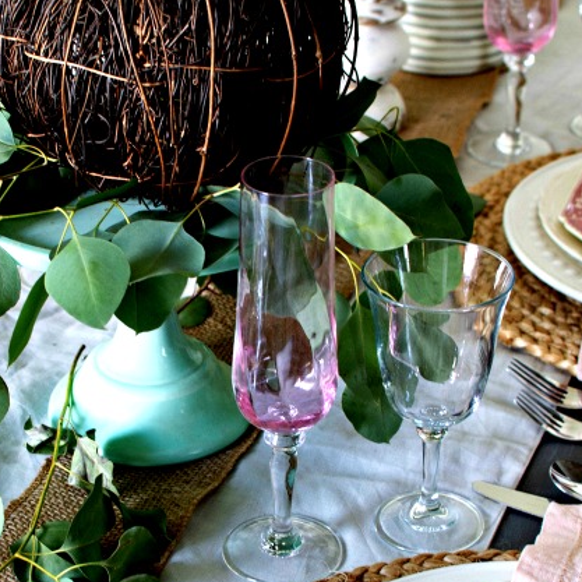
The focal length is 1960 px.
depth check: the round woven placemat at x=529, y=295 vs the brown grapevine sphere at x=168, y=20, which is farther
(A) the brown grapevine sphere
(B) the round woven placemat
B
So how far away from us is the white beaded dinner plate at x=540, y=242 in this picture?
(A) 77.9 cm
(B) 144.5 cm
B
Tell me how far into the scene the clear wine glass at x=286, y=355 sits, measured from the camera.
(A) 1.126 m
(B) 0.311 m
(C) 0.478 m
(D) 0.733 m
A
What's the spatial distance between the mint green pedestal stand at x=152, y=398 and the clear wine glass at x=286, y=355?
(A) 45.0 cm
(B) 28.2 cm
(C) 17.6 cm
C
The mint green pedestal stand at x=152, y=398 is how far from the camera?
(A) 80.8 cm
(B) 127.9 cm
B
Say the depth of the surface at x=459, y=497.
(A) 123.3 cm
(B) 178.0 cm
A
